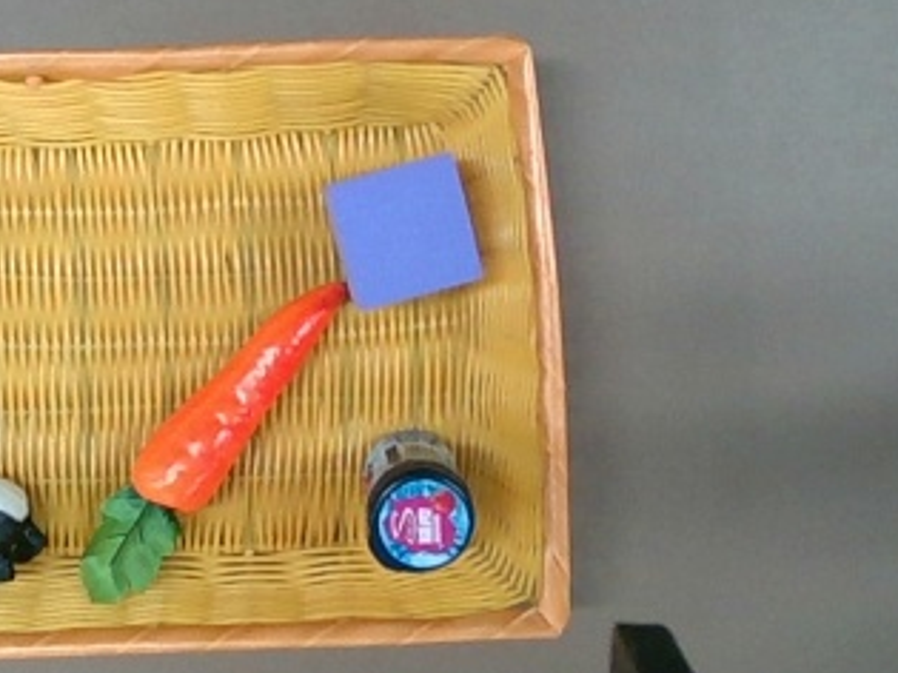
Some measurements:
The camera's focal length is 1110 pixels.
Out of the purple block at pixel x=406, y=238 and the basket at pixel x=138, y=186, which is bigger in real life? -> basket
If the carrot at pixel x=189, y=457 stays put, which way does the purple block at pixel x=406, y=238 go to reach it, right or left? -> left
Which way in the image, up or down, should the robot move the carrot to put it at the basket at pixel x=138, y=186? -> up
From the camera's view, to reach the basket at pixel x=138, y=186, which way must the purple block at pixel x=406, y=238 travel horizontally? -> left
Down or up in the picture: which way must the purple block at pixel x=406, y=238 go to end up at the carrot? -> down
